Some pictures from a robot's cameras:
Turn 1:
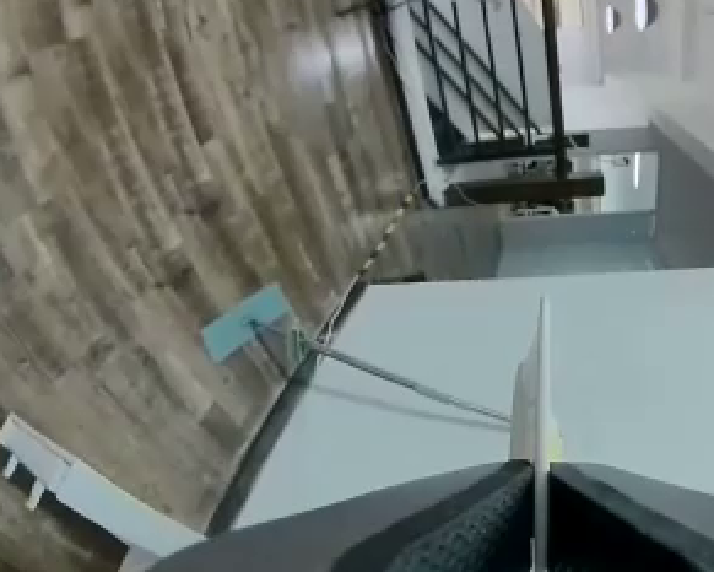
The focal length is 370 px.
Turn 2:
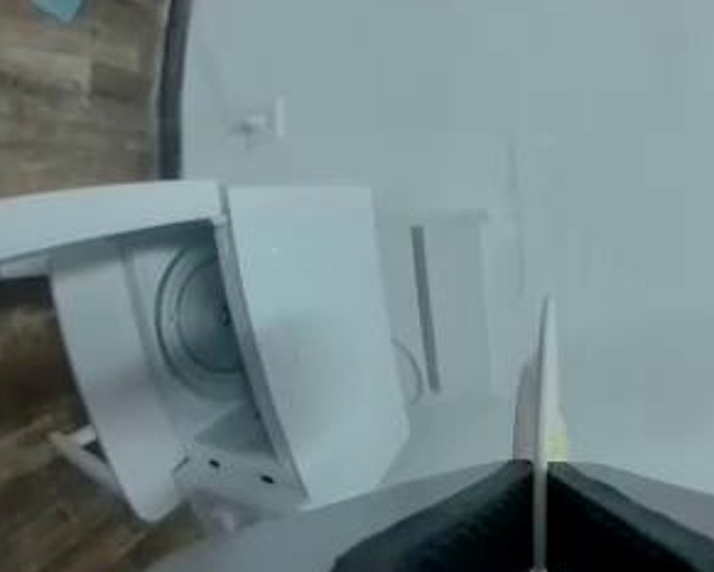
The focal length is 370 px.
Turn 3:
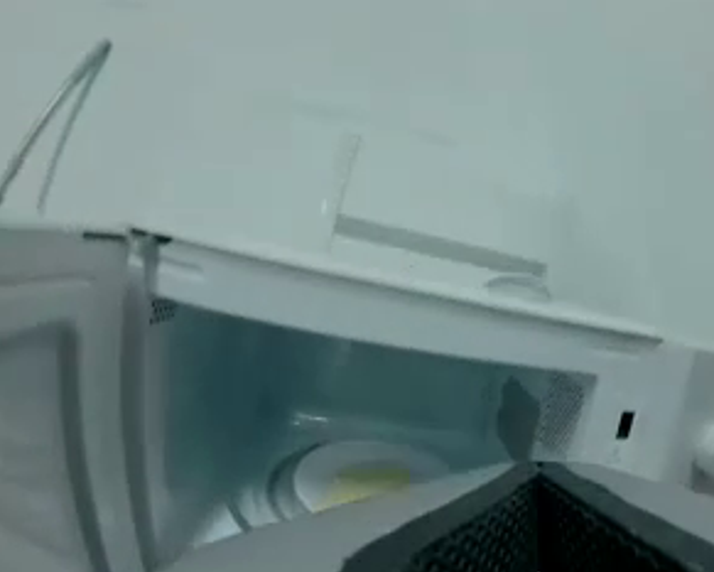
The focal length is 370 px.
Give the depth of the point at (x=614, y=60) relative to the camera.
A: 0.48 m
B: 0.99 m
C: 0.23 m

A

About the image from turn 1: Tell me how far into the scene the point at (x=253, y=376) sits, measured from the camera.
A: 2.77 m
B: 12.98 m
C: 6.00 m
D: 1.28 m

D

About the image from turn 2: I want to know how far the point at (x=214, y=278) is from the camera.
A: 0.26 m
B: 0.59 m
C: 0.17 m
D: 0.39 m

B

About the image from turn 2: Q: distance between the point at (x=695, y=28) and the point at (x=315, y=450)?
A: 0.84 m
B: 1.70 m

A

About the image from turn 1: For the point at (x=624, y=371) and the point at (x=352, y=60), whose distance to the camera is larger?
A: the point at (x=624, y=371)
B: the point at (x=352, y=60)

B

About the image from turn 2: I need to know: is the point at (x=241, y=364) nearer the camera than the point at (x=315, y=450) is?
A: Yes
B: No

B

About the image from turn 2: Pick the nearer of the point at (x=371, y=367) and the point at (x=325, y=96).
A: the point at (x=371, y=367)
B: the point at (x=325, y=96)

A

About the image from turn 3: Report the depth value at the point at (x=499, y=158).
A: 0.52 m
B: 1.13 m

A

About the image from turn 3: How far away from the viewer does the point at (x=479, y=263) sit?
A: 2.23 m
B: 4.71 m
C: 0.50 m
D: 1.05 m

C

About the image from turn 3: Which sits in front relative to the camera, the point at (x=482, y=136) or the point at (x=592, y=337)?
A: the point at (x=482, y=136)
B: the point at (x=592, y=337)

B

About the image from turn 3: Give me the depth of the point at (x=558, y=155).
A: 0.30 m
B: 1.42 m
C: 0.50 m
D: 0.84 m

C

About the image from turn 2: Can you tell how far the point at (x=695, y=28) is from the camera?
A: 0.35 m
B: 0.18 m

A

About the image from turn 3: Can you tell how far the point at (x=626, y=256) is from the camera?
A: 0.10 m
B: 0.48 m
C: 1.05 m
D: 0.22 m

B

